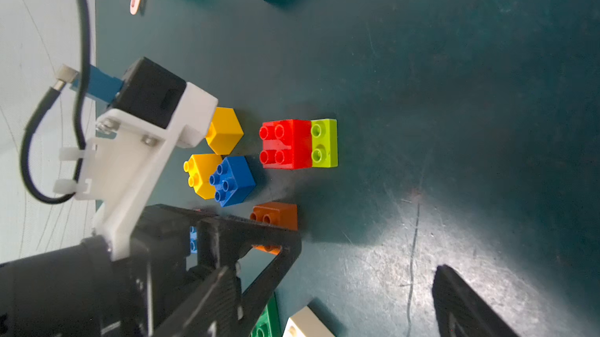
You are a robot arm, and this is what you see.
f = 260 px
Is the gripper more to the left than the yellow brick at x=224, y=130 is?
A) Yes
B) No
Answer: B)
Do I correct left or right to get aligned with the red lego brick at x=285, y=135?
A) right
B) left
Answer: B)
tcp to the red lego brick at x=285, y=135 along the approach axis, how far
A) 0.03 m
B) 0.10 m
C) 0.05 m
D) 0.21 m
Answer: B)
